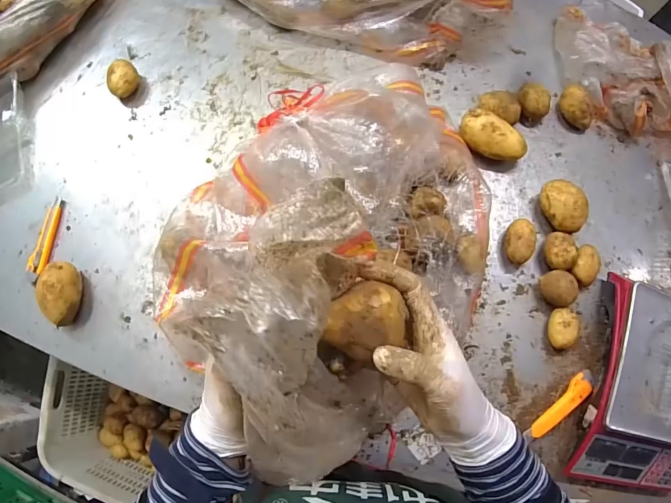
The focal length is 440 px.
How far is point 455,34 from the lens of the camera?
0.724 metres

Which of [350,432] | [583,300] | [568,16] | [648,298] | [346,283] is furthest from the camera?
[568,16]

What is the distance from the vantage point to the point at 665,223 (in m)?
0.673

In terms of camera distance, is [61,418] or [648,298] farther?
[61,418]

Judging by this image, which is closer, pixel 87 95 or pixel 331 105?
pixel 331 105

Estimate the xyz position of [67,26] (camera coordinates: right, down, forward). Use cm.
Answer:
(-55.9, -50.2, 71.6)

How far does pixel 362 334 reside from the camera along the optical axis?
10.90 inches

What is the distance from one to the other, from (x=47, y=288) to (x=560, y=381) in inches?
32.12

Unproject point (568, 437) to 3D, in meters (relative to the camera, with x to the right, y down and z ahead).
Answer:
(0.385, 0.291, 0.589)

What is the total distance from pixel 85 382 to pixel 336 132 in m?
0.943

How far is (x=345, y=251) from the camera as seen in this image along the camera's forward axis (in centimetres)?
27.5

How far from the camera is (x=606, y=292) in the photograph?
2.088 feet

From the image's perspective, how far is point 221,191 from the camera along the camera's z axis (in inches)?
24.03

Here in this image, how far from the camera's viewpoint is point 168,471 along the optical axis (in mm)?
300

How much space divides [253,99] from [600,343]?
2.353 ft

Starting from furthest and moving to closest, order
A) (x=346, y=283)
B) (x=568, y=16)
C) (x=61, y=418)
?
(x=61, y=418)
(x=568, y=16)
(x=346, y=283)

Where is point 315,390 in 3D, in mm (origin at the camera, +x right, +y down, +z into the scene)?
(-14, 98, 297)

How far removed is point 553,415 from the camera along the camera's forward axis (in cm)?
57.4

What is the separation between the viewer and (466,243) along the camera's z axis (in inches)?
24.25

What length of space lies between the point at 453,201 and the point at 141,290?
501 millimetres

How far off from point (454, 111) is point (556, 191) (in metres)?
0.220

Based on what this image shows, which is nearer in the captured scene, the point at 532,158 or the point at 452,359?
the point at 452,359

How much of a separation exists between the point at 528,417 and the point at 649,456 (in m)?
0.239
